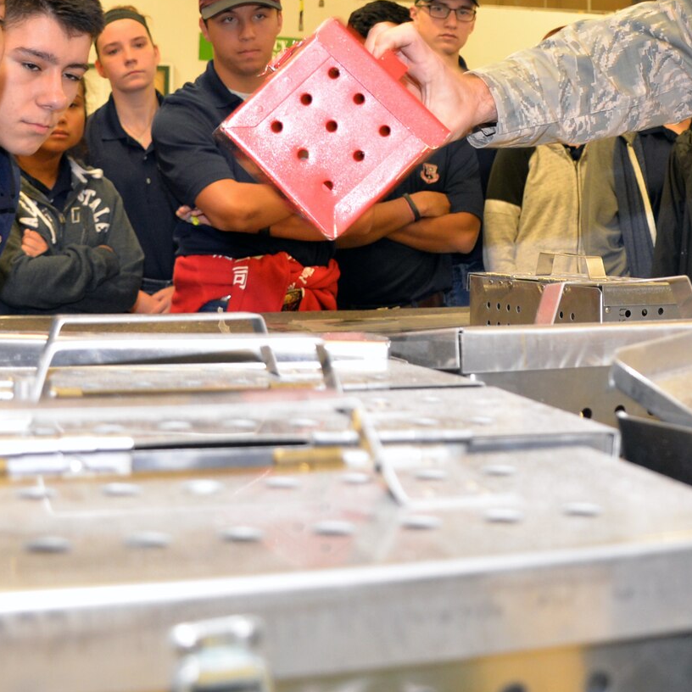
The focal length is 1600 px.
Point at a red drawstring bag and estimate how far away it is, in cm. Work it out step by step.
Position in the image: (253, 283)
Opposite edges: (175, 281), (337, 285)
Size in the image = sqrt((337 - 175)^2 + (285 - 281)^2) = 162 px
True size: about 30.9 cm
Depth = focal length * true size / size in the image = 1600 * 30.9 / 162 = 305.2 cm
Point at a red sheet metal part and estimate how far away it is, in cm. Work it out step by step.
Position in the image: (334, 127)
Opposite edges: (253, 95), (419, 161)
Size in the image = sqrt((419 - 253)^2 + (161 - 95)^2) = 179 px
True size: about 20.1 cm
Depth = focal length * true size / size in the image = 1600 * 20.1 / 179 = 179.7 cm
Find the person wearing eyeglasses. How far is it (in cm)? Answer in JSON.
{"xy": [449, 39], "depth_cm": 408.0}
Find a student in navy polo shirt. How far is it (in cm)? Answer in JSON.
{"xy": [2, 136], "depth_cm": 266.2}
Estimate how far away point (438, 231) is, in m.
3.42
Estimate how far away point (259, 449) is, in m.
1.34
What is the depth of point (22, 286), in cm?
306.2
